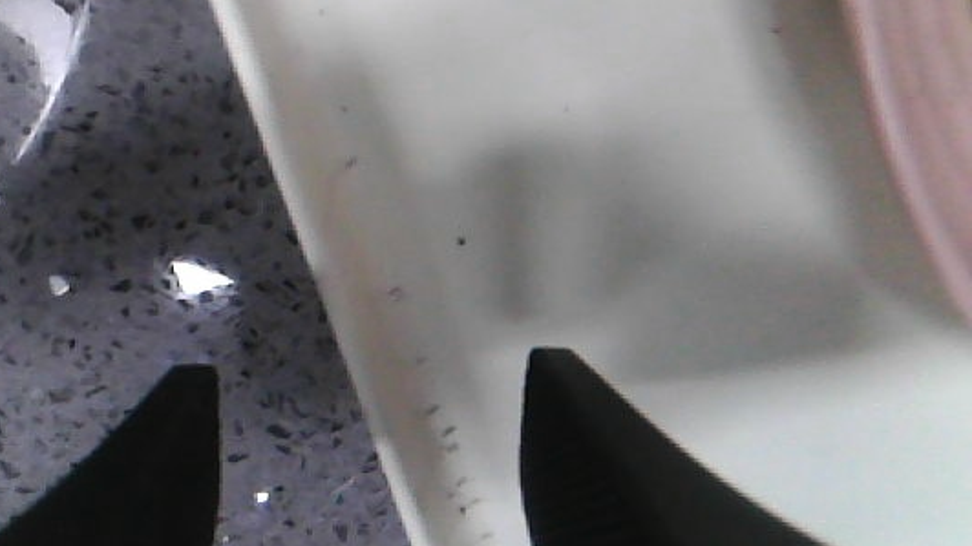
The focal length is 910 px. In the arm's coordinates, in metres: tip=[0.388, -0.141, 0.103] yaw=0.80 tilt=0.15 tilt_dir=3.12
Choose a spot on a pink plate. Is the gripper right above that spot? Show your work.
Pink plate: at (905, 0)
Where the gripper would land: (374, 357)
Error right in the picture ≈ 0.067 m
Error up in the picture ≈ 0.055 m
Picture right, in the arm's axes = (cos(yaw), sin(yaw)) = (cos(0.80), sin(0.80)) = (0.697, 0.717)
Picture up, in the arm's axes = (-sin(yaw), cos(yaw)) = (-0.717, 0.697)
Move = error right × picture right + error up × picture up = 0.067 × (0.697, 0.717) + 0.055 × (-0.717, 0.697) = (0.007, 0.086) m
Goal = tip + move = (0.388, -0.141) + (0.007, 0.086) = (0.395, -0.055) m
Distance to move = √(0.007² + 0.086²) = 0.086 m
Lined up (within 0.02 m)? 0.086 ≥ 0.02, so no
